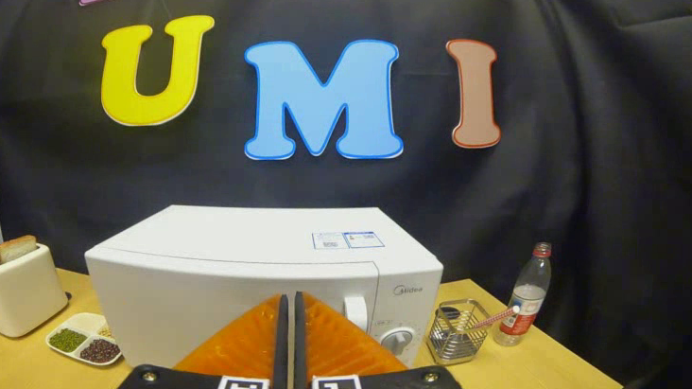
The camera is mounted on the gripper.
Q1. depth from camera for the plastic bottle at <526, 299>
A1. About 40.2 centimeters.

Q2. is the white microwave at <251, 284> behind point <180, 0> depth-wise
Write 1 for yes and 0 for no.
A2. 0

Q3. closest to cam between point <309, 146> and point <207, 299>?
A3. Going with point <207, 299>.

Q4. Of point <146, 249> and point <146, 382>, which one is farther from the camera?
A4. Point <146, 249> is further.

